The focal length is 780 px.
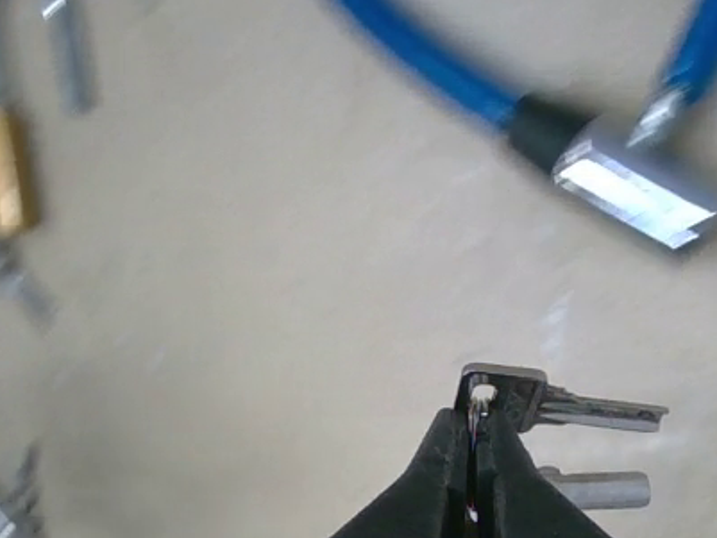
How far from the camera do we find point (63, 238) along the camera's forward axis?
1.197 ft

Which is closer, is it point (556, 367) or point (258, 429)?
point (556, 367)

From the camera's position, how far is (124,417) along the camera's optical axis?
370 millimetres

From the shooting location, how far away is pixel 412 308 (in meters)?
0.264

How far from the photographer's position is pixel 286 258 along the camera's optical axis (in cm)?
29.2

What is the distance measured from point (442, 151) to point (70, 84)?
170mm

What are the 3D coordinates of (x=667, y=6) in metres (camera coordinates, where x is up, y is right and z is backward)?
(0.068, 0.080, -0.197)

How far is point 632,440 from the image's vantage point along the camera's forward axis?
226 mm

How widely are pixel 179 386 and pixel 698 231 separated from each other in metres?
0.233

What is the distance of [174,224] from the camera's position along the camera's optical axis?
1.058 feet

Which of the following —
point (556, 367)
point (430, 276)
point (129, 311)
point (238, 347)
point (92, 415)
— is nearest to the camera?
point (556, 367)

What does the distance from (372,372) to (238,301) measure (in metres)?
0.065

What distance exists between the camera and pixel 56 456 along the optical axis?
411mm

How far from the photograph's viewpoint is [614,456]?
0.756ft

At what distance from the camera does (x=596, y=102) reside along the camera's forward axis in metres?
0.213

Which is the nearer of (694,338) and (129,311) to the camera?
(694,338)

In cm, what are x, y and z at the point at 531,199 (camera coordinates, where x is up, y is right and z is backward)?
(2.1, 5.2, -23.0)

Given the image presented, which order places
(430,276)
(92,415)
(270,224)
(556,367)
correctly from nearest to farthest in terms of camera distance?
(556,367) < (430,276) < (270,224) < (92,415)

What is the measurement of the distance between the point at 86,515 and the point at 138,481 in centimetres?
5.3

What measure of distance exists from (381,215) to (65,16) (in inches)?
6.22

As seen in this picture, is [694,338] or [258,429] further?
[258,429]

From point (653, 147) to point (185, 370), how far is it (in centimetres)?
21.9

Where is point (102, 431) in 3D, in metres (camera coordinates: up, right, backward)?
(-0.078, -0.119, -0.383)
